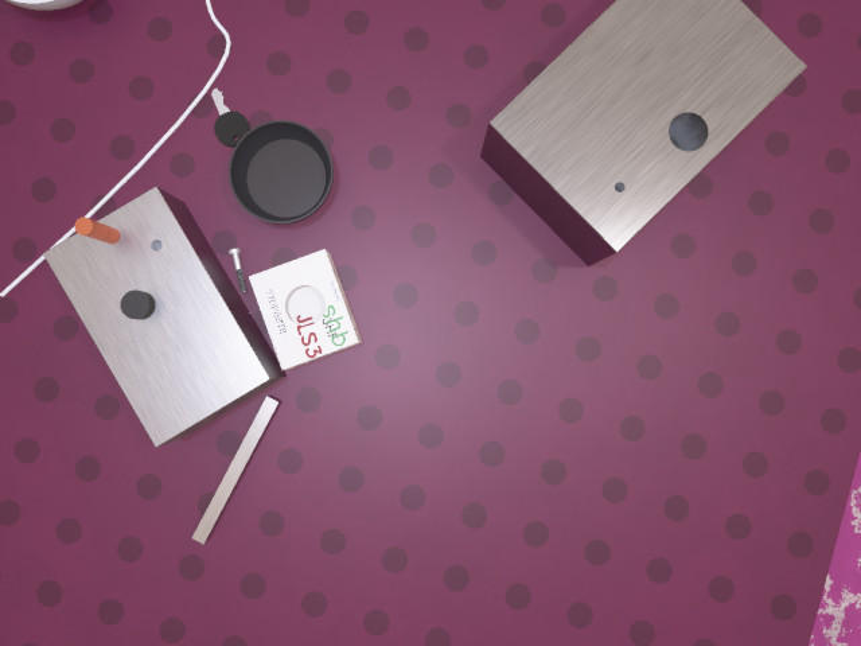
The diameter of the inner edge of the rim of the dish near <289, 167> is 75 mm.
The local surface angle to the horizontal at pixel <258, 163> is 1°.
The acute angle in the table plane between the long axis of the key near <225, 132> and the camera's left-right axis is 58°.
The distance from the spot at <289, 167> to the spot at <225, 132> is 59 mm.
